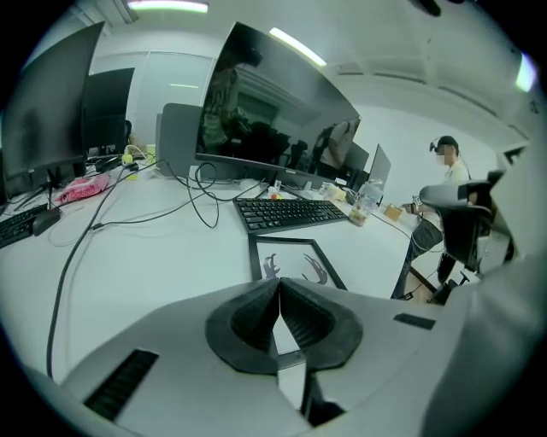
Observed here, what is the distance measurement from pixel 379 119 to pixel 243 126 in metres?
2.892

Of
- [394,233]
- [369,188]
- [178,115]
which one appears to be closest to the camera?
[178,115]

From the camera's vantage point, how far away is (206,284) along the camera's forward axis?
0.145m

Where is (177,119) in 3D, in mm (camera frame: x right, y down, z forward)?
(-286, -285, 270)

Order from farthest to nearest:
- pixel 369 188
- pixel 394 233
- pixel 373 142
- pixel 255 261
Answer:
pixel 373 142 → pixel 394 233 → pixel 369 188 → pixel 255 261

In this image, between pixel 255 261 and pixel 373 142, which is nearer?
pixel 255 261

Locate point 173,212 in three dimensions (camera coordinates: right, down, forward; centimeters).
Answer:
(-22.3, -1.1, 24.0)

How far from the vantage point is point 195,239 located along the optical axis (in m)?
0.202

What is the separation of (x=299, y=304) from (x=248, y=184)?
432mm

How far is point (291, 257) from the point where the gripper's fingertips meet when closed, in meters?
0.123

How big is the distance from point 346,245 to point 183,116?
59.4 cm

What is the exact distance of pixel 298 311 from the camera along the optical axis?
7.9cm

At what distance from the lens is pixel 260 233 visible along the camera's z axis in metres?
0.259

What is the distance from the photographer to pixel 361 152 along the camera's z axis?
1.012m

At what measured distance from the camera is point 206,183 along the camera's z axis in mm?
409

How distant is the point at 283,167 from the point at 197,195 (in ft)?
0.910

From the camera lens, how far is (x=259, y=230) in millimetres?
256

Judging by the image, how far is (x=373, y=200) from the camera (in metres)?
0.412

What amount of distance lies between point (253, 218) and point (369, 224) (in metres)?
0.558

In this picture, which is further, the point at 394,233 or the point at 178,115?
the point at 394,233

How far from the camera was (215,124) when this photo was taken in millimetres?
244

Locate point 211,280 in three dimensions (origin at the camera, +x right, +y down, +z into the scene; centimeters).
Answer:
(-8.5, 8.5, 15.2)

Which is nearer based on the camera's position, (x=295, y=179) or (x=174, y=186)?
(x=174, y=186)

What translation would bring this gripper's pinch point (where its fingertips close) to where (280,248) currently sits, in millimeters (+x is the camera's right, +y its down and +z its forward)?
(3, 7, 132)

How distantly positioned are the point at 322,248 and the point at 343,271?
68 mm

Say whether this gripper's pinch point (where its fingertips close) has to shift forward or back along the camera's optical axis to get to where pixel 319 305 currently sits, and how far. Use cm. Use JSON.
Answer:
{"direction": "back", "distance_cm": 4.7}

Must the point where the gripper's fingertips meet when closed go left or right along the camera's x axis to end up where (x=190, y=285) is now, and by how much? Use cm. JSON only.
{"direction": "left", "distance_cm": 11.6}
